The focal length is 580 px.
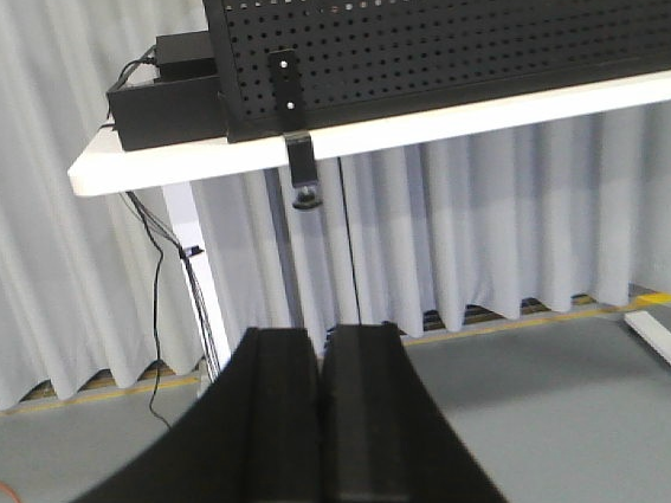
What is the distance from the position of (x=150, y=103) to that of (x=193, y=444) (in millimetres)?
640

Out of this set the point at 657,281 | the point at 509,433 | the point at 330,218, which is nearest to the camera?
the point at 509,433

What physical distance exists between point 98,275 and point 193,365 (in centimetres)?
36.5

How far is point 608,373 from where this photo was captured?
1.477 meters

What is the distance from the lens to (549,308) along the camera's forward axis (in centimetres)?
168.3

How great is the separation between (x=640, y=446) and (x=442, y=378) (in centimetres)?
45.4

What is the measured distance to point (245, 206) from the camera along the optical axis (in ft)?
4.748

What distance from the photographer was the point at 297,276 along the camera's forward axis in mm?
1503

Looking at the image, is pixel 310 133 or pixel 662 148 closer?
pixel 310 133

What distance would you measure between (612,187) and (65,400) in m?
1.553

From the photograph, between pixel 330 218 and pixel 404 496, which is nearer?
pixel 404 496

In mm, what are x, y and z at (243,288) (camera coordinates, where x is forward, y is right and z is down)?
(1550, -245, 97)

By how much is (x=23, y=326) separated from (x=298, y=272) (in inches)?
29.02

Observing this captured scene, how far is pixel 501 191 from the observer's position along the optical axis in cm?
150.0

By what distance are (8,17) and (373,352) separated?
138.8 centimetres

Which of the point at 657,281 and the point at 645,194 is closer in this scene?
the point at 645,194

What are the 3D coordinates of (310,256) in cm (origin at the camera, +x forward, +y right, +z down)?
(149.9, -6.4, 1.2)

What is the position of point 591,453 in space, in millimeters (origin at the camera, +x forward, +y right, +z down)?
(1271, 534, 422)

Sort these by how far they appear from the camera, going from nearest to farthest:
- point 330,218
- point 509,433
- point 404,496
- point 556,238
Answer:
point 404,496 < point 509,433 < point 330,218 < point 556,238

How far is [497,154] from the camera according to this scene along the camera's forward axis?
1.457 meters

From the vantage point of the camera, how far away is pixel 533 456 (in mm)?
1281

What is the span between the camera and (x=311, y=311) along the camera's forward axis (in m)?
1.555

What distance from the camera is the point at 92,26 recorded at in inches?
49.11
